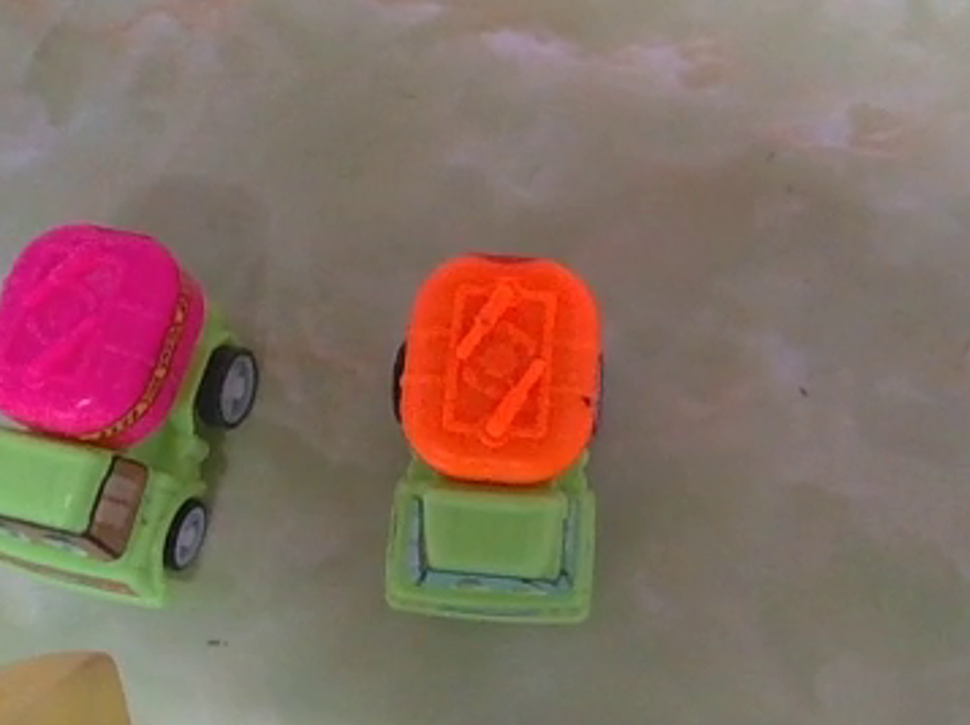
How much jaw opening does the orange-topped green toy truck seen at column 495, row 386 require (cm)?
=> approximately 2.3 centimeters
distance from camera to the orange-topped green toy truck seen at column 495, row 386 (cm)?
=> approximately 13.3 centimeters
